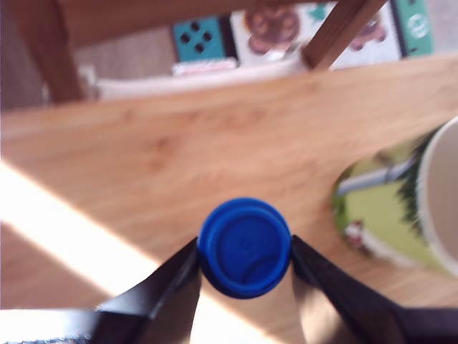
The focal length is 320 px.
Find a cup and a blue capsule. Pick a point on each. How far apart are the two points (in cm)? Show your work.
Cup: at (404, 211), depth ≈ 16.0 cm
Blue capsule: at (244, 247), depth ≈ 11.3 cm
Offset across the image ≈ 8.1 cm
Depth offset = 16.0 - 11.3 = 4.7 cm
Total distance = √(offset across the image² + depth offset²) = √(8.1² + 4.7²) = 9.4 cm
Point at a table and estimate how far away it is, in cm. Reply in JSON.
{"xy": [215, 150], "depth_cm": 20.6}
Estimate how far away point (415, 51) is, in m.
1.059
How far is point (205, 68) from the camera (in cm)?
38.6
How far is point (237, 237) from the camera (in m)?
0.114
